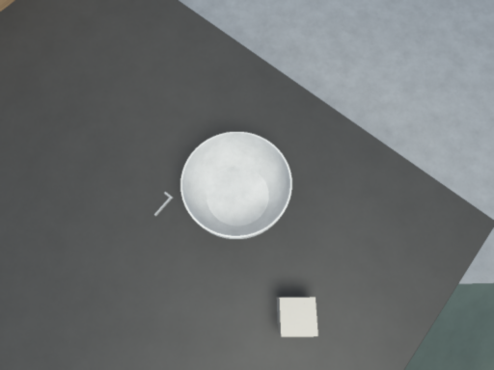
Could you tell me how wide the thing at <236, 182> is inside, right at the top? 15.8 cm
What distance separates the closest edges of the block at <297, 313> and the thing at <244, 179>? 9.2 cm
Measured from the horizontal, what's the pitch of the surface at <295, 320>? 0 degrees
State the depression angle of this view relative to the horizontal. 73 degrees
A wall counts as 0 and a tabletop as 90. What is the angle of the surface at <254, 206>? 90 degrees
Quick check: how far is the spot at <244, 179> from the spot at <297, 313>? 22.6 cm
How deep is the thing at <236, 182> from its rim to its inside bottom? 7.2 cm
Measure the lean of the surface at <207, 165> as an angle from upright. 31 degrees
